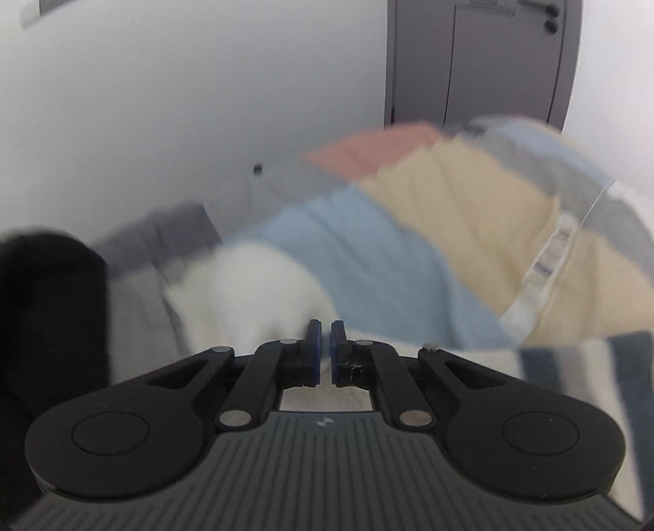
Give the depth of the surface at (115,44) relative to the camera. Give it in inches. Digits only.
26.1
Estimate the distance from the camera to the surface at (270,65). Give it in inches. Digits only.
41.3
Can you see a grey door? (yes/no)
Yes.
